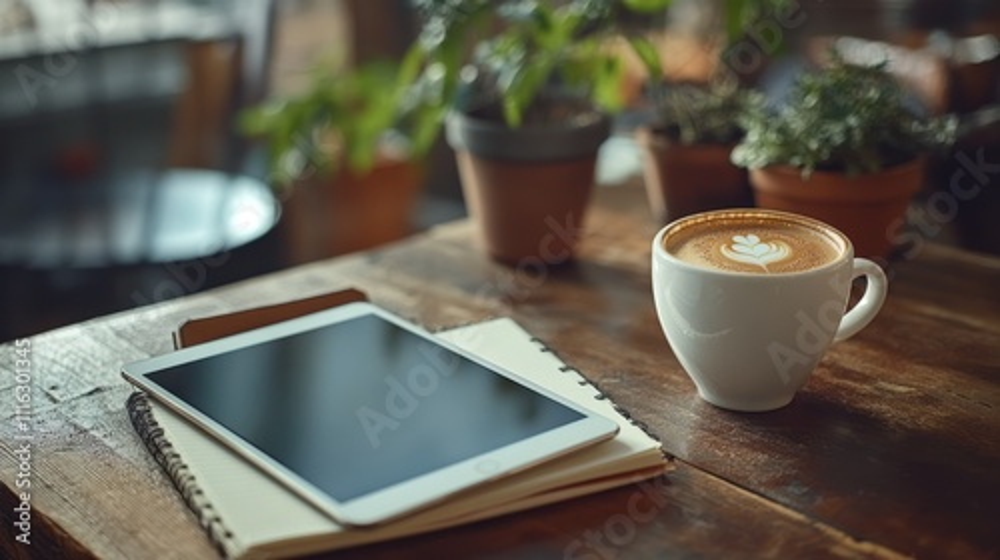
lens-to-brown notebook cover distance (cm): 106.1
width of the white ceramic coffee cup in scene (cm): 11.6
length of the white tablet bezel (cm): 23.7
